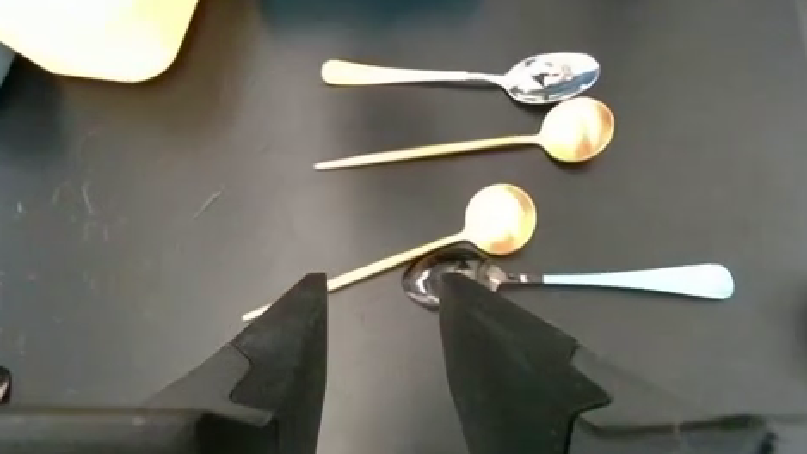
Laterally, the gold-handled spoon seen at (499,220) lies away from the gripper tips by 8.2 centimeters to the right.
The depth of the gold-handled spoon seen at (499,220) is 30.4 centimeters.
Moving straight along its axis, the tool tip reaches the level of the light blue handle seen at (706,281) after 15.8 centimeters.
Aiming the tool tip at the silver spoon seen at (549,78) without moving forward requires 12.0 centimeters to the right and 1.0 centimeters up.
Measured along the approach axis, the fingertips are short of the silver spoon seen at (549,78) by 24.0 centimeters.
